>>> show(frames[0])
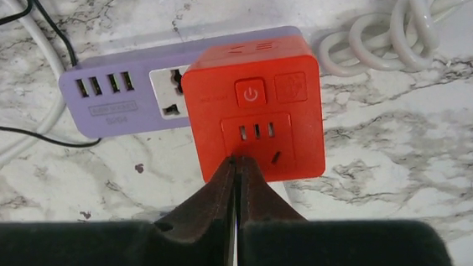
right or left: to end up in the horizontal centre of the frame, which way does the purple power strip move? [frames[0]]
right
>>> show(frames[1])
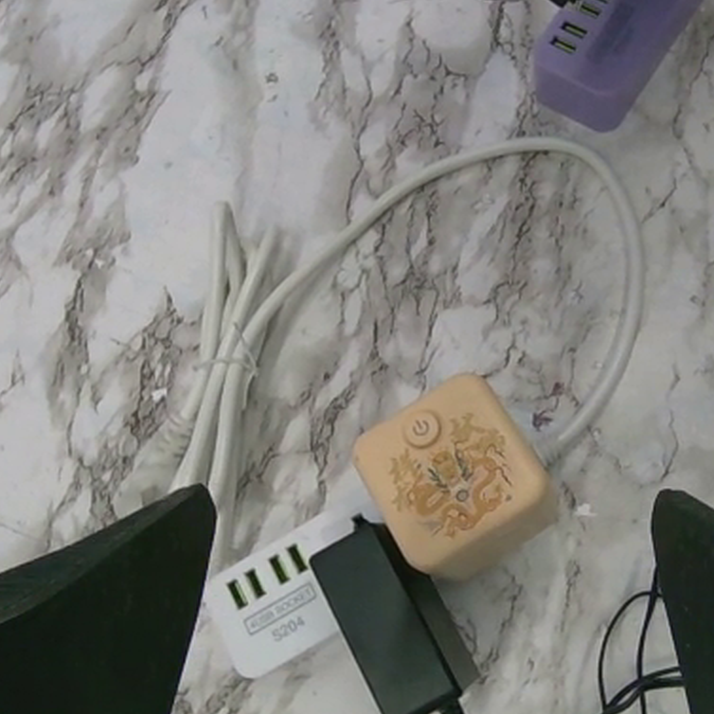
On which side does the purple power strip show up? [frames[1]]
right
